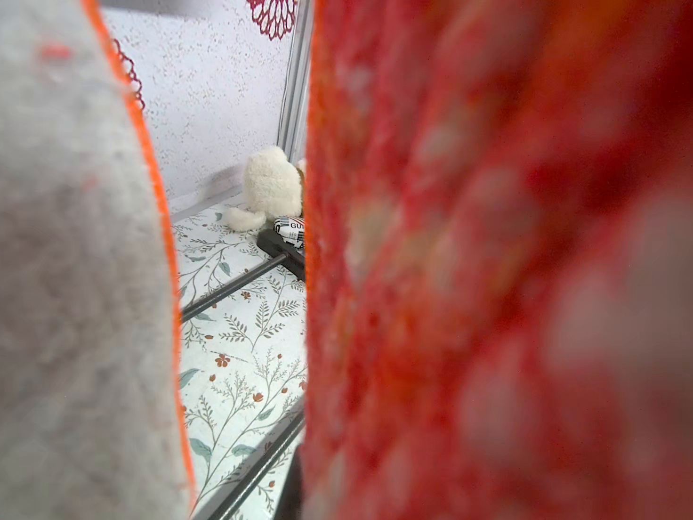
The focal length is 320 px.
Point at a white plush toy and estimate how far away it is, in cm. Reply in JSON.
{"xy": [273, 181], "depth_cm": 56.4}
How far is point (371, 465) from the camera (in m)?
0.057
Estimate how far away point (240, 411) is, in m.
0.329
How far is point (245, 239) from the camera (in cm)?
53.3
